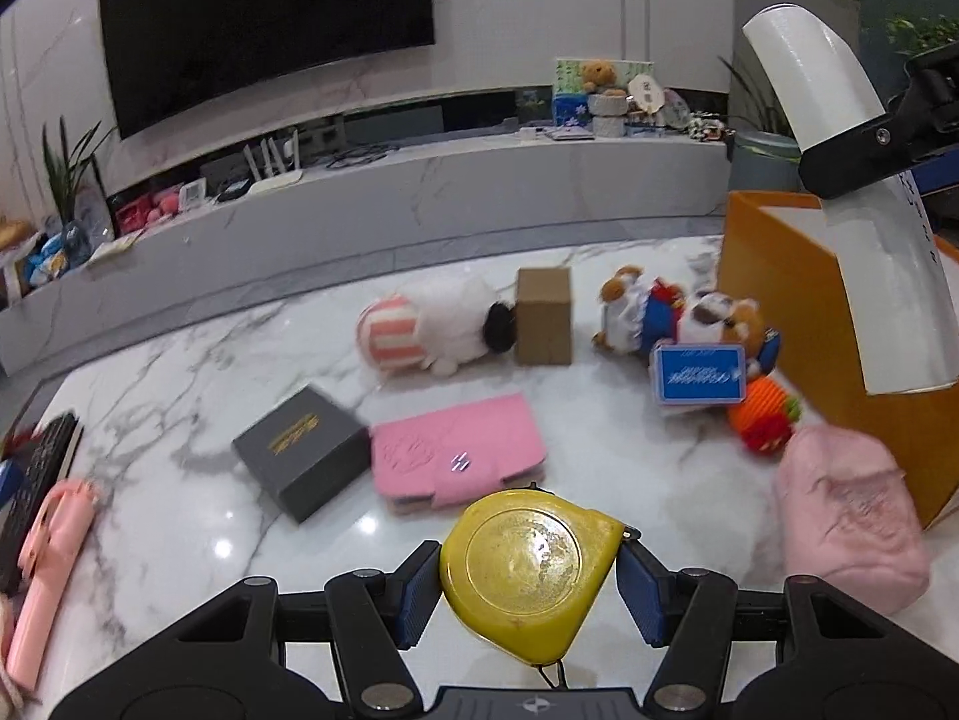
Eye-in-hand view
Hey, quick one: is the grey box at column 304, row 441 or the yellow tape measure the smaller object in real life?
(a) the yellow tape measure
(b) the grey box
(a) the yellow tape measure
From the camera's view, to reach the grey box at column 304, row 441, which way must the pink wallet travel horizontally?
(a) right
(b) left
(b) left
Toward the grey box at column 304, row 441: must the yellow tape measure shift left or right in the frame?
(a) left
(b) right
(a) left
